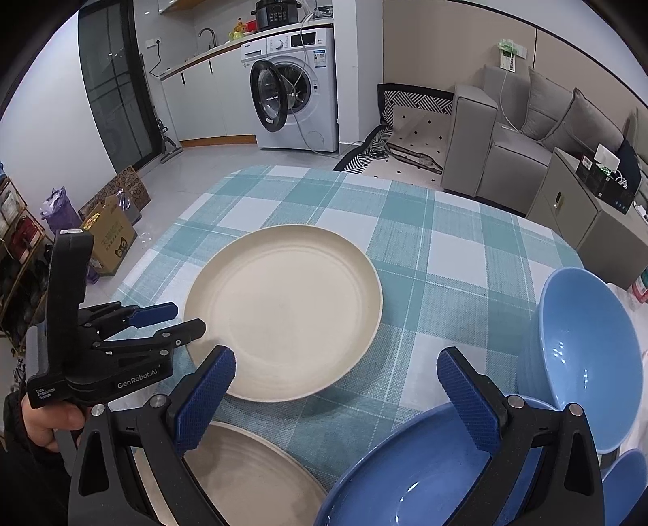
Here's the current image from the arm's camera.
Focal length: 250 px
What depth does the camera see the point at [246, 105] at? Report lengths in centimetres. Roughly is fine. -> Roughly 142 cm.
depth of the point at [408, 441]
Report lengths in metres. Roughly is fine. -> Close to 0.10 m.
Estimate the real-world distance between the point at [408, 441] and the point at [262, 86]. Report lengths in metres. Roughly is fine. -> I'd say 1.71 m.
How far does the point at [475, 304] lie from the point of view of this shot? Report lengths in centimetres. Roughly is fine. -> It's about 24 cm away.
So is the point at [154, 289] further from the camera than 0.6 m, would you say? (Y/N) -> N
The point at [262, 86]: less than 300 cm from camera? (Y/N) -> Y
